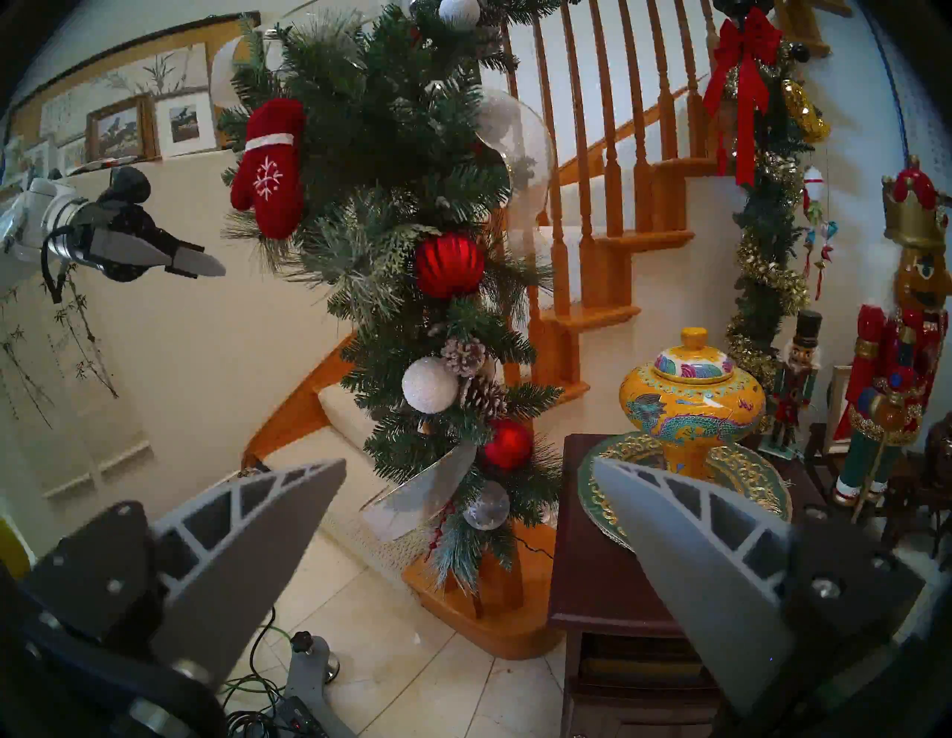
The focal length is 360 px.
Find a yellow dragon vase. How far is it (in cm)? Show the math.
Position in the image: (692, 401)
Endpoints: (651, 364), (728, 441)
Size in pixels = sqrt((728 - 651)^2 + (441 - 364)^2) = 109 px
Actual size ≈ 10.8 cm
Depth = focal length * actual size / size in pixels = 360 * 10.8 / 109 = 35.7 cm
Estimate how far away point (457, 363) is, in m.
0.393
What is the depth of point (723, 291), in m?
0.941
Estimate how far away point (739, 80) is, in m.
0.622
